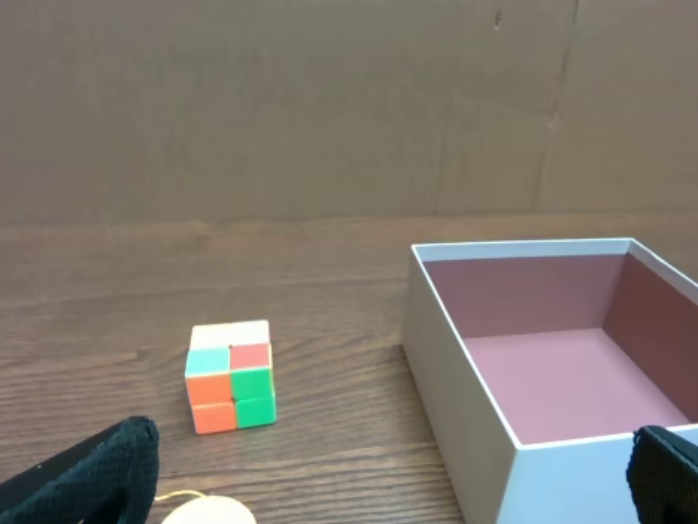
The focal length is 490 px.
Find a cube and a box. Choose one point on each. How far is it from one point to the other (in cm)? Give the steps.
Cube: at (231, 393), depth ≈ 29.3 cm
Box: at (571, 345), depth ≈ 41.5 cm
Gap in the image plane ≈ 25.0 cm
Depth gap = 41.5 − 29.3 = 12.2 cm
Total distance = √(gap in the image plane² + depth gap²) = √(25.0² + 12.2²) = 27.8 cm
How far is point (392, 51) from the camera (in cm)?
53.9
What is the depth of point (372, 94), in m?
0.558
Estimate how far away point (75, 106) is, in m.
0.495
